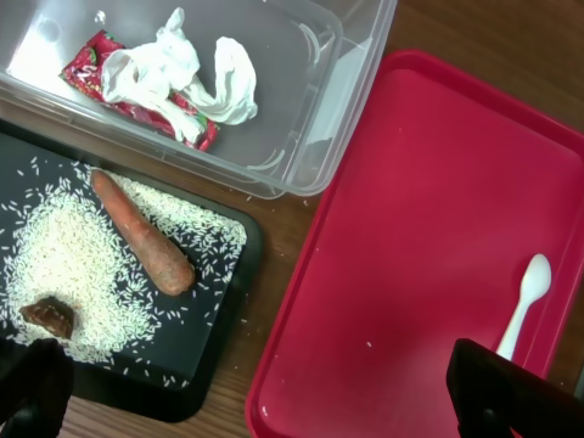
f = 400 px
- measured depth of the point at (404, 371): 40.9 cm
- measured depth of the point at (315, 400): 38.6 cm
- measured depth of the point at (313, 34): 37.4 cm
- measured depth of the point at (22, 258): 31.8 cm
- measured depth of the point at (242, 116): 34.2 cm
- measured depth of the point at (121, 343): 33.9 cm
